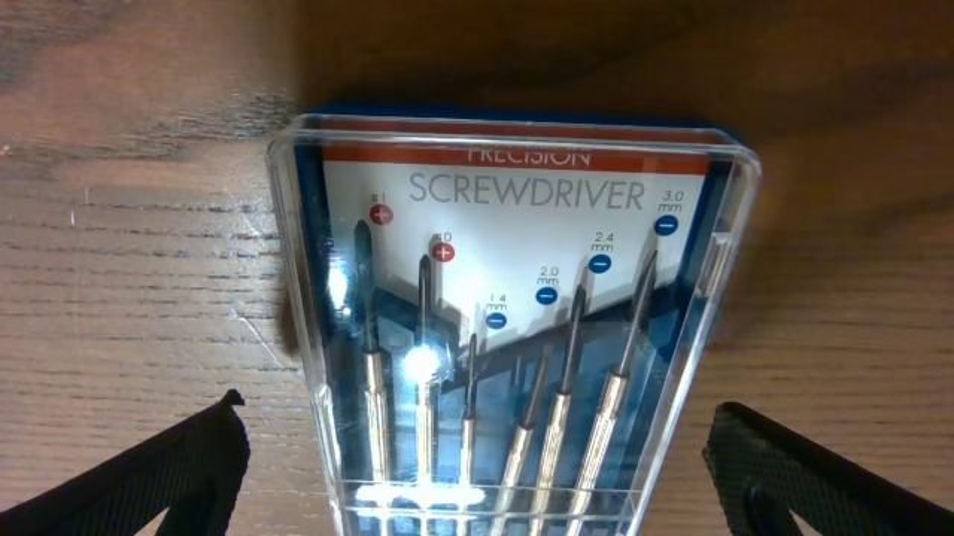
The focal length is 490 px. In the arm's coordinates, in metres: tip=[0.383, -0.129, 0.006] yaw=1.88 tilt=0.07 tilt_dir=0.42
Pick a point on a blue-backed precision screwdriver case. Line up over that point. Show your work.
Blue-backed precision screwdriver case: pixel (507, 300)
Spot straight below the gripper: (471, 398)
Error right in the image ≈ 0.007 m
Error up in the image ≈ 0.024 m
Image right, in the arm's axes = (cos(yaw), sin(yaw)) = (cos(1.88), sin(1.88)) = (-0.304, 0.953)
Image up, in the arm's axes = (-sin(yaw), cos(yaw)) = (-0.953, -0.304)
Move = error right * image right + error up * image up = 0.007 * (-0.304, 0.953) + 0.024 * (-0.953, -0.304) = (-0.025, -0.001) m
Target = tip + move = (0.383, -0.129) + (-0.025, -0.001) = (0.358, -0.130) m
Length of the move = sqrt((-0.025)^2 + (-0.001)^2) = 0.025 m
Lined up before the move (within 0.02 m)? 0.025 >= 0.02, so no
